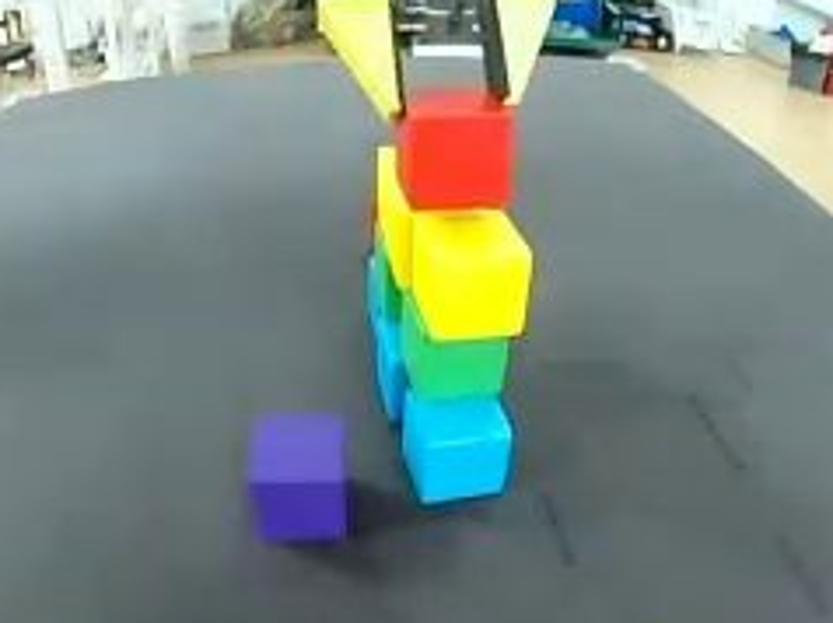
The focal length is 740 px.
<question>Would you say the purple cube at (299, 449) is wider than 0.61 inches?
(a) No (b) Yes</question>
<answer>(b) Yes</answer>
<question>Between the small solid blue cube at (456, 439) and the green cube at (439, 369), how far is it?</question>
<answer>1 inch</answer>
